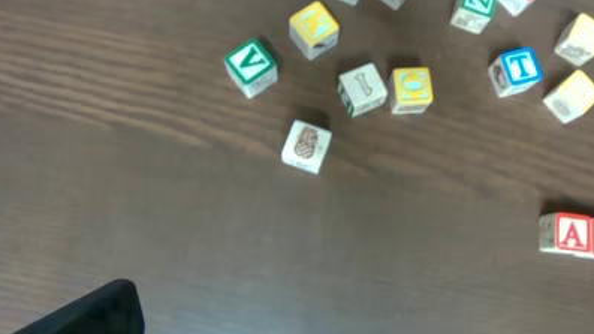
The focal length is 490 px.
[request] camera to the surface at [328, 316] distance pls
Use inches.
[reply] The depth is 15 inches.
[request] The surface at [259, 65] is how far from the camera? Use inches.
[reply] Around 15 inches.
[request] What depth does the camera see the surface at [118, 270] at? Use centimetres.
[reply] 39 centimetres from the camera.
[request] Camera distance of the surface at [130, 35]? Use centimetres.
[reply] 42 centimetres or so.
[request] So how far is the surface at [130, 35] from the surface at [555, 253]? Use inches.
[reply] My estimate is 16 inches.
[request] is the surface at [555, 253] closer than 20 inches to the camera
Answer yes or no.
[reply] Yes.
